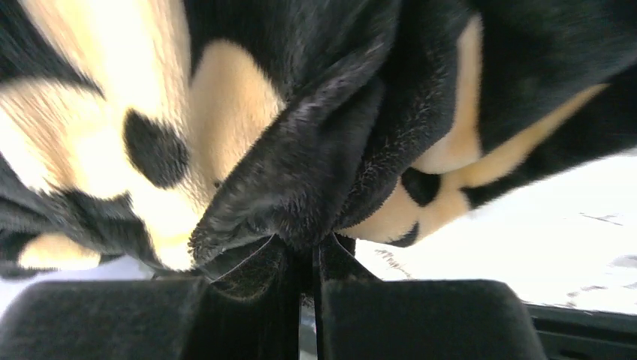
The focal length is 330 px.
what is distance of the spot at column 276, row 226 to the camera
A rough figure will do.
5 in.
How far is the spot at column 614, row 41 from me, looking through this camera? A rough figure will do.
4 in.
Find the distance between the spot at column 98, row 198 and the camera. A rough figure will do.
5 in.
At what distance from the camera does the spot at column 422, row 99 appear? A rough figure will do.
5 in.
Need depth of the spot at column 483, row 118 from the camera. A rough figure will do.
5 in.
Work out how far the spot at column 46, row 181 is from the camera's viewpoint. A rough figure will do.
5 in.
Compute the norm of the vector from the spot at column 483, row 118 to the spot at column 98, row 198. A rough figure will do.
7 in.
